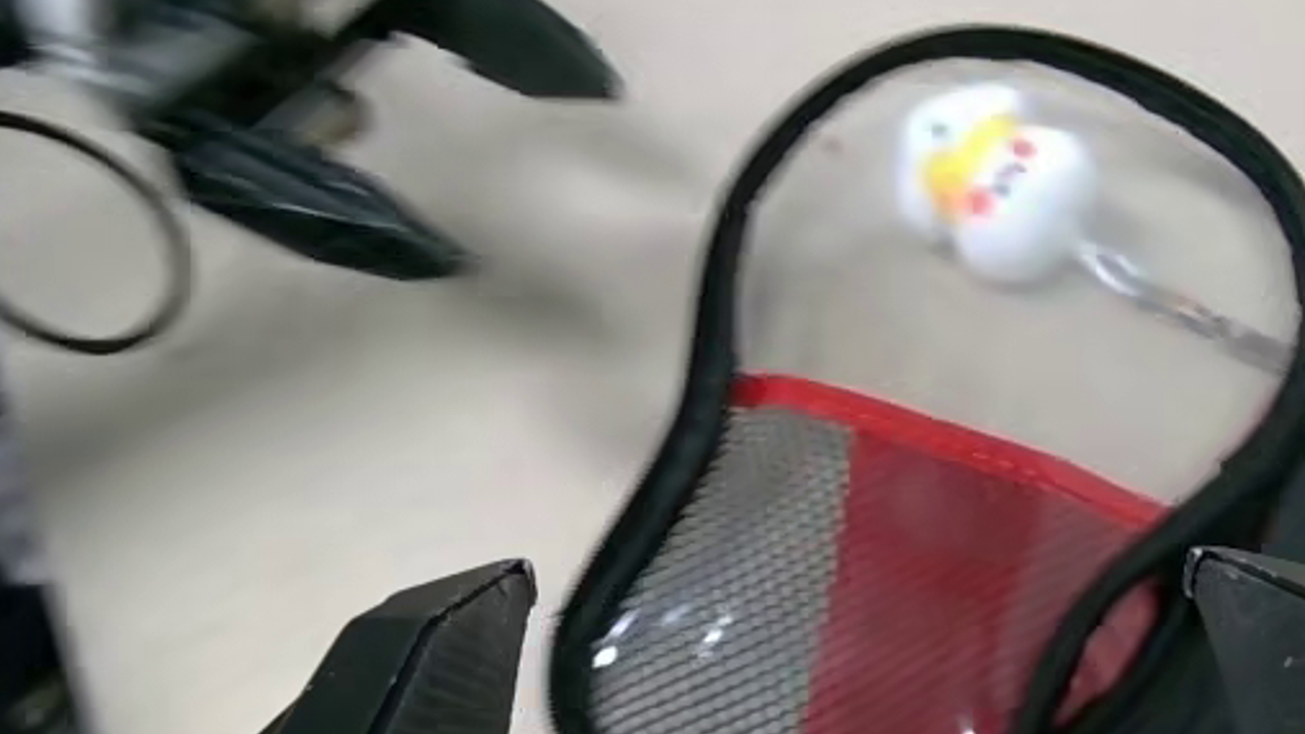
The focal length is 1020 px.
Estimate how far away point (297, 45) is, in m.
0.25
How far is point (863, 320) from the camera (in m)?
0.32
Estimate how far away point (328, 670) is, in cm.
7.5
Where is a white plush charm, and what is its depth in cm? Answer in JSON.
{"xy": [999, 186], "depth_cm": 30.9}
